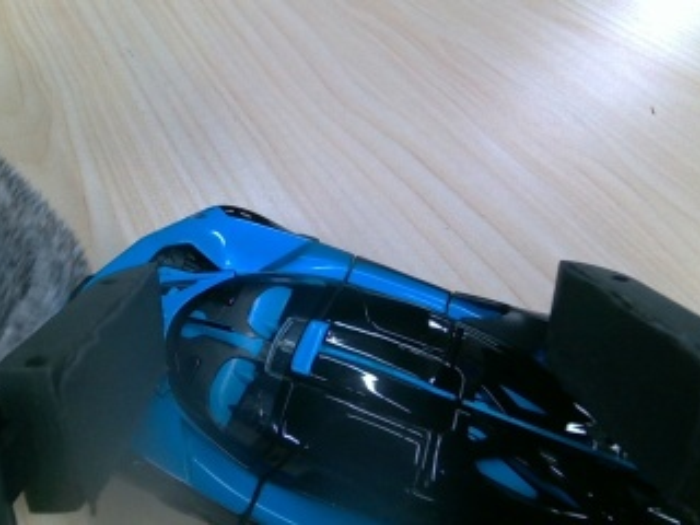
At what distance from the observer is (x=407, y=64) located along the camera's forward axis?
202 millimetres

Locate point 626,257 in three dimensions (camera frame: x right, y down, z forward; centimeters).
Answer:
(8.6, -0.2, 15.5)

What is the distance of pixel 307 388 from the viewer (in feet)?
0.282

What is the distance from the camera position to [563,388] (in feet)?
0.273

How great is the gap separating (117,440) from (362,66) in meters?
0.174

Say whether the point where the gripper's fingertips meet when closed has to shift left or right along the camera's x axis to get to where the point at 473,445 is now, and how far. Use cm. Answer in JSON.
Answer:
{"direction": "right", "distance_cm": 1.9}

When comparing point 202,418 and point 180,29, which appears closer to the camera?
point 202,418

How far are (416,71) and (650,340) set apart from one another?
0.160 meters

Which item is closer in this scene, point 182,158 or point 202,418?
point 202,418

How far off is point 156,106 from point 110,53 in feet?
0.137

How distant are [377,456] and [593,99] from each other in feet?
0.604

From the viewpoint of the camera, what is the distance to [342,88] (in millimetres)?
190

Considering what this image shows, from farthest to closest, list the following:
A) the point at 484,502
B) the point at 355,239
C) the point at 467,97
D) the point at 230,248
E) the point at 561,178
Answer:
the point at 467,97
the point at 561,178
the point at 355,239
the point at 230,248
the point at 484,502

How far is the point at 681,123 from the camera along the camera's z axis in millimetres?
195

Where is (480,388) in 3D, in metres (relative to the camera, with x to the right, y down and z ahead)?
(0.021, 0.021, 0.080)

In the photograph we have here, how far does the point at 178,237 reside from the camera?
0.108m

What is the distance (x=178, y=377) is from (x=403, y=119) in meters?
0.134

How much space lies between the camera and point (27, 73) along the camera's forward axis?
181 millimetres

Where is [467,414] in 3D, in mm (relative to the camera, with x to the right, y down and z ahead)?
(18, 24, 77)

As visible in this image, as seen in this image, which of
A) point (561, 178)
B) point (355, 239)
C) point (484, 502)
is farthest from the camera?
point (561, 178)

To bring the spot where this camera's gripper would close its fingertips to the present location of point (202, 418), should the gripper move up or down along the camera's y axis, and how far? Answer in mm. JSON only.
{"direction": "down", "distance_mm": 20}

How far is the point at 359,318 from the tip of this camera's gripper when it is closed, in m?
0.017

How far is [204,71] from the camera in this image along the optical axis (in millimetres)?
190

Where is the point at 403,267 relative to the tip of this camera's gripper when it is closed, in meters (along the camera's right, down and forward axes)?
(0.016, -0.005, 0.032)

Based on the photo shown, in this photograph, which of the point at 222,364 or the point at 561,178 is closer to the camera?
the point at 222,364

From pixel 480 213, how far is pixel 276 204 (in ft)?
0.219

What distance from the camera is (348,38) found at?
0.686ft
